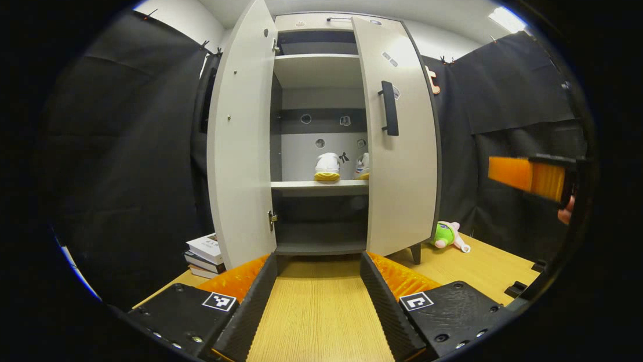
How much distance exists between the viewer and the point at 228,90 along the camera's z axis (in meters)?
0.23

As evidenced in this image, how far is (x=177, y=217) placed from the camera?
2.373 feet

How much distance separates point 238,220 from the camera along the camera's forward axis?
0.29 metres

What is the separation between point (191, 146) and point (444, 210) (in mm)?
1523

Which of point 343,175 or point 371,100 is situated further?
point 343,175

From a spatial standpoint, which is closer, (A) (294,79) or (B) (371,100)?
(B) (371,100)

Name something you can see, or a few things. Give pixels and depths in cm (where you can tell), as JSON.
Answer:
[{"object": "black handle", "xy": [389, 108], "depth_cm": 33.6}, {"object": "wooden table", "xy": [320, 324]}, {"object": "green plush toy", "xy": [446, 234], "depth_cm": 55.0}]

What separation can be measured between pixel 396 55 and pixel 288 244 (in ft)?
2.38

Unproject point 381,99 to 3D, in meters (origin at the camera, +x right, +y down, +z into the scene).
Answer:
(0.129, -0.196, 0.345)

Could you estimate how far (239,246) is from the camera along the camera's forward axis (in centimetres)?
28.8

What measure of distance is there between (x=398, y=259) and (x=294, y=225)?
438 mm

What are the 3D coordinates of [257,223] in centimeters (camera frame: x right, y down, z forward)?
(-14.4, 10.7, 38.8)

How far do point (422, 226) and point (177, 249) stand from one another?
1.11 meters

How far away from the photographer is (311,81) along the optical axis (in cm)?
61.7

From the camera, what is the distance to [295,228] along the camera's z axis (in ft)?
2.37

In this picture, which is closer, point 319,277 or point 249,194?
point 249,194

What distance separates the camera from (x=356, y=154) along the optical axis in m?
0.72

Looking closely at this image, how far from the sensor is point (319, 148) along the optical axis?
71.3 centimetres
